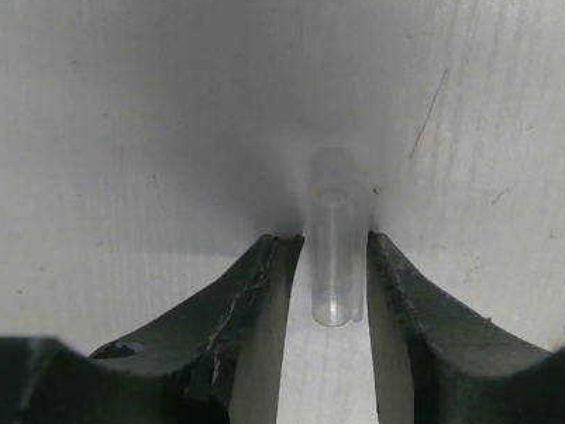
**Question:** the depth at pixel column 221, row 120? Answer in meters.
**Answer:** 0.134 meters

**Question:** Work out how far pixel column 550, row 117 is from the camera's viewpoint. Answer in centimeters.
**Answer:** 12.9 centimeters

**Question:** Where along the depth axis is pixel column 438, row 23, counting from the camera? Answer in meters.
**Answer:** 0.119 meters

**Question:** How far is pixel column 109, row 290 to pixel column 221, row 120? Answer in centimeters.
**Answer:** 6.4 centimeters

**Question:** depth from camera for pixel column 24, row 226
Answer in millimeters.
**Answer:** 154 millimeters

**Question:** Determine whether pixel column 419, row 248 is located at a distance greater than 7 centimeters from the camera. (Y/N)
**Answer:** Y

